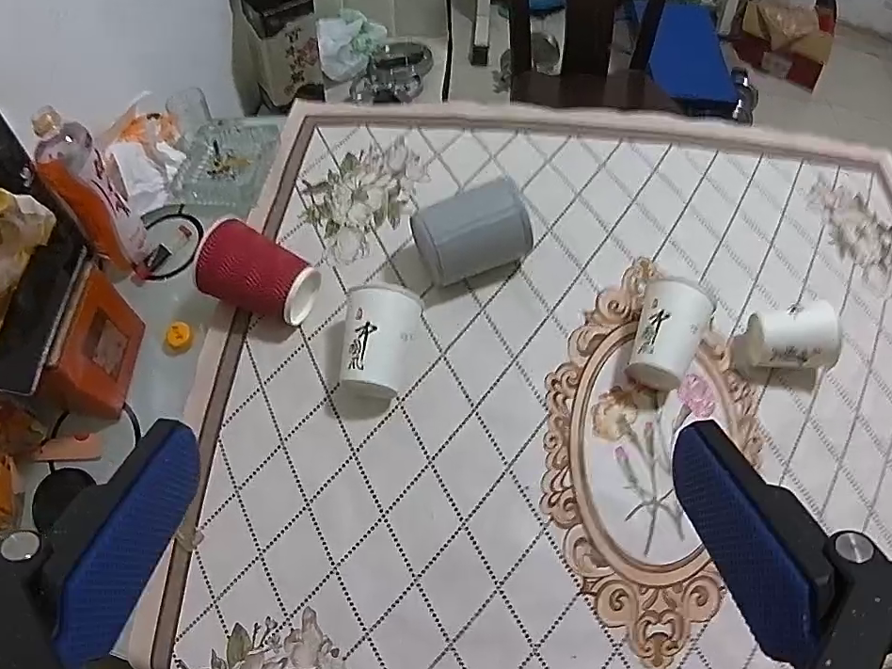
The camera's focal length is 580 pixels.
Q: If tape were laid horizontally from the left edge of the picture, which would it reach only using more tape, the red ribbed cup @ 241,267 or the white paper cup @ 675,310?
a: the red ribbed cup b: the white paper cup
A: b: the white paper cup
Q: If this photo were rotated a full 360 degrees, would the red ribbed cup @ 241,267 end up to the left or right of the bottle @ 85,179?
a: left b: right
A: b: right
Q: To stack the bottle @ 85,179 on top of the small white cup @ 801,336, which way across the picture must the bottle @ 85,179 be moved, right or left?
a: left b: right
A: b: right
